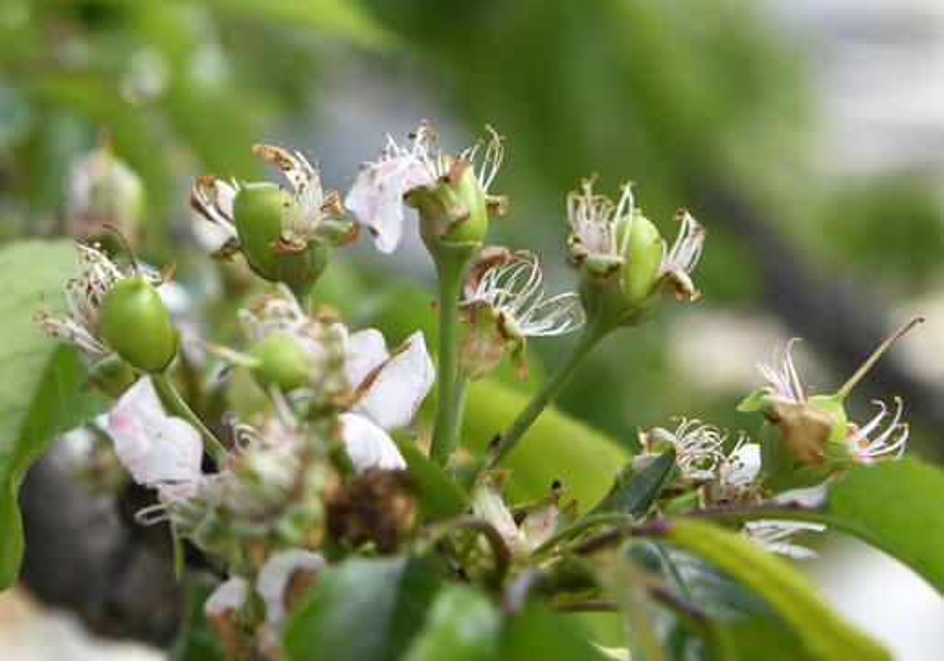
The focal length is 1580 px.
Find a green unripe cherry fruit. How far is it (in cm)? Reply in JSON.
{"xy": [138, 324], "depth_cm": 12.5}
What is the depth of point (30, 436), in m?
0.14
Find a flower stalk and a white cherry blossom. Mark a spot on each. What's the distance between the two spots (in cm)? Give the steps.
Flower stalk: pixel (447, 357), depth ≈ 13.3 cm
White cherry blossom: pixel (410, 177), depth ≈ 13.1 cm
Offset in the image plane ≈ 1.5 cm
Depth offset = 13.3 − 13.1 = 0.2 cm
Straight-line distance = √(offset in the image plane² + depth offset²) = √(1.5² + 0.2²) = 1.5 cm
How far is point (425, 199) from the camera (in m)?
0.13
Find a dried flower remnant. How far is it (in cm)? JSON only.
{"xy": [825, 415], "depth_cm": 12.6}
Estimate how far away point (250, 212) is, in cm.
13.2
